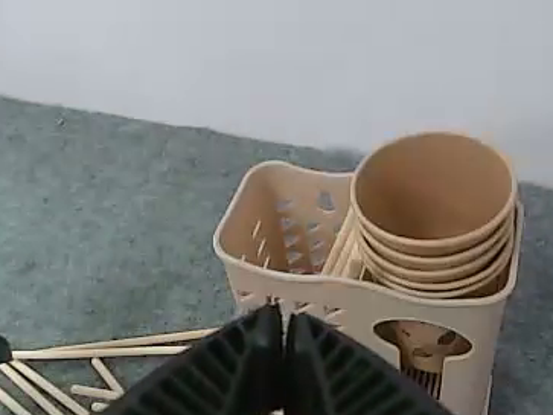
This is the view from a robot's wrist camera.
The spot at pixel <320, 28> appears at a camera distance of 55 cm.
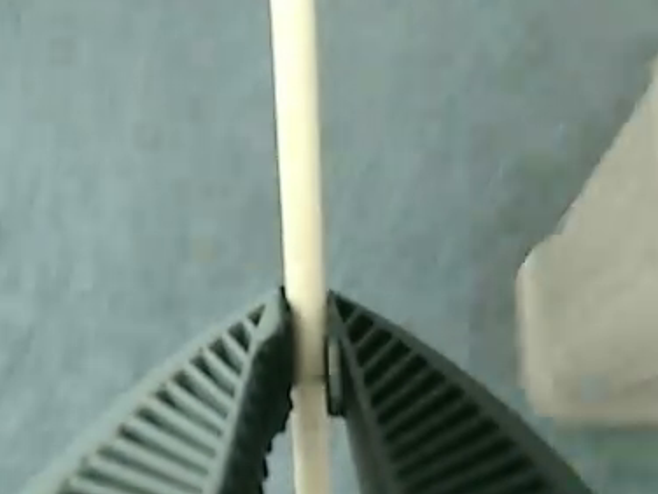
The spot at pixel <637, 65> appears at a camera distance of 39 cm.
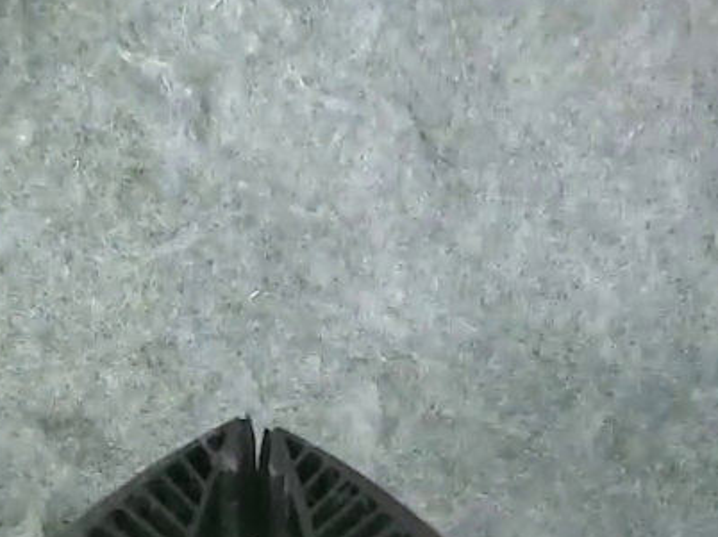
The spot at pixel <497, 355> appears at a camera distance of 24 cm.
